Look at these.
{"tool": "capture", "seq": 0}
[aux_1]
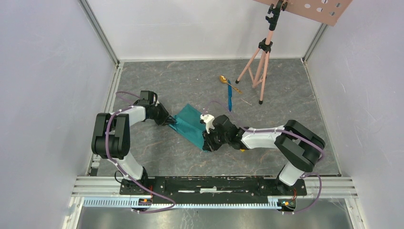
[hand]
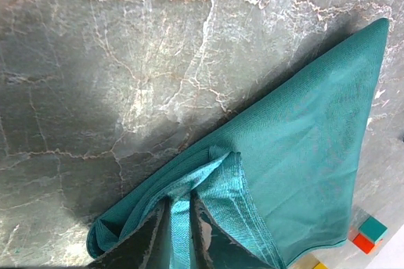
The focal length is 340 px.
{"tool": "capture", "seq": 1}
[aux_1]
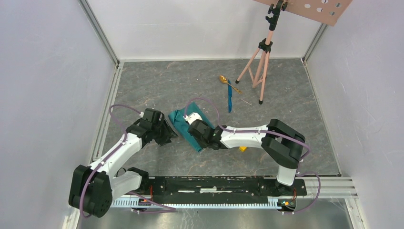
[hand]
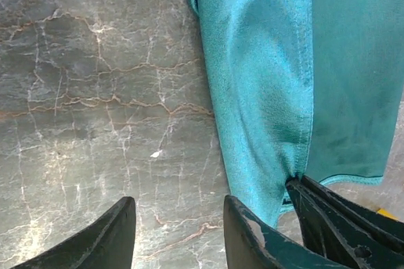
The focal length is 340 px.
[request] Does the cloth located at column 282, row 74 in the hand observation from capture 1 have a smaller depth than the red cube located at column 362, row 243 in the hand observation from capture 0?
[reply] yes
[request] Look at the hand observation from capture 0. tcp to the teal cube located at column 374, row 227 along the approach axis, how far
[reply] 0.135 m
